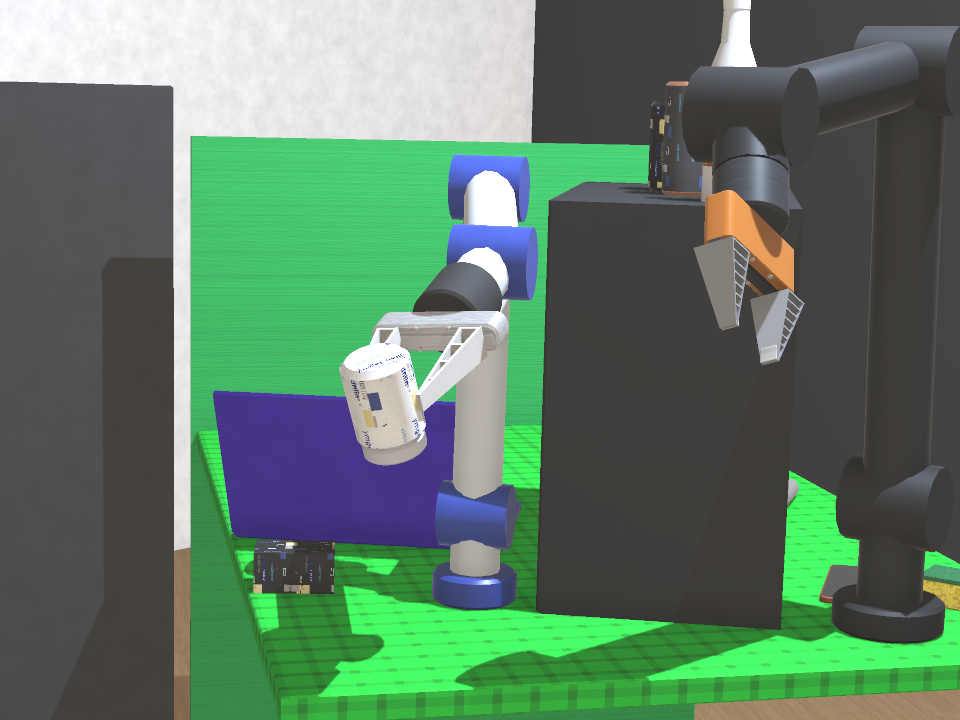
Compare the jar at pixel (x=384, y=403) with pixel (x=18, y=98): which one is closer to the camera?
jar at pixel (x=384, y=403)
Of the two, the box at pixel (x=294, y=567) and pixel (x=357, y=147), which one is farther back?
pixel (x=357, y=147)
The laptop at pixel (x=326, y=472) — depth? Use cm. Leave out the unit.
219
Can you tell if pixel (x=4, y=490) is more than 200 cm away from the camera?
Yep
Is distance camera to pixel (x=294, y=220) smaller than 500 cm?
Yep
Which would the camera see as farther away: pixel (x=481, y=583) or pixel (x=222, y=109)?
pixel (x=222, y=109)
